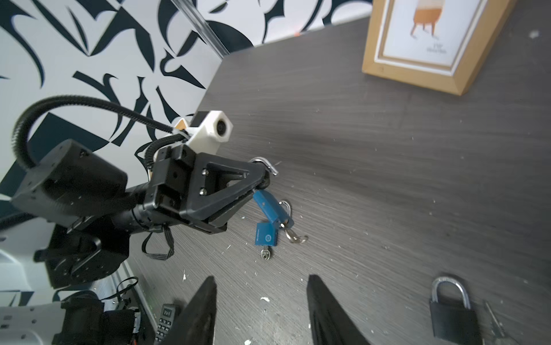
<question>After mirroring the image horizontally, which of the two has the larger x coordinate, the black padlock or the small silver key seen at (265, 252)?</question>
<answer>The small silver key.</answer>
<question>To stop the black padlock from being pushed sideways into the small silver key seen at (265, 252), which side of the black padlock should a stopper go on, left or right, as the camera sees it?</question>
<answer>Left.</answer>
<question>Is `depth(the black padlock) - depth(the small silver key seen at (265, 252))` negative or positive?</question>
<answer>Negative.</answer>
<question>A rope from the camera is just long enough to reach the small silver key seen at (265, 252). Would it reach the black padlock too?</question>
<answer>Yes.</answer>
